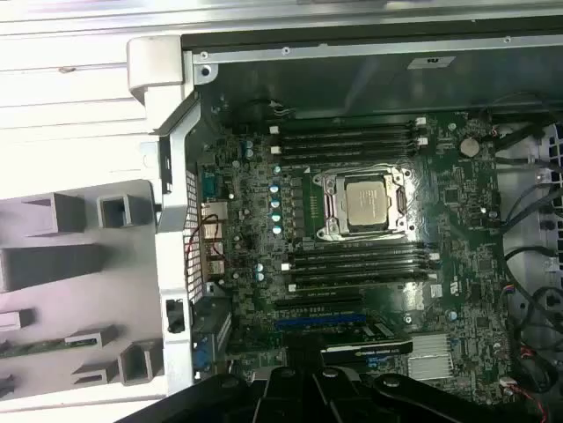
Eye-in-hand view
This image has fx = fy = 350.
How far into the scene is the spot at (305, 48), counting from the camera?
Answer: approximately 8 inches
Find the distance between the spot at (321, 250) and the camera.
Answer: approximately 14 inches
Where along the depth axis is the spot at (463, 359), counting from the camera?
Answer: approximately 14 inches
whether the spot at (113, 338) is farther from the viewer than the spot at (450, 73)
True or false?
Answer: true
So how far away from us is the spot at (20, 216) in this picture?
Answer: approximately 14 inches
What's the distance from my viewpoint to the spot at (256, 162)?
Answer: approximately 14 inches
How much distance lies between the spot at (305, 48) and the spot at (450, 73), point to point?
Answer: approximately 5 inches
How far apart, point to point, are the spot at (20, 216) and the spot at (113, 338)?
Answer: approximately 6 inches
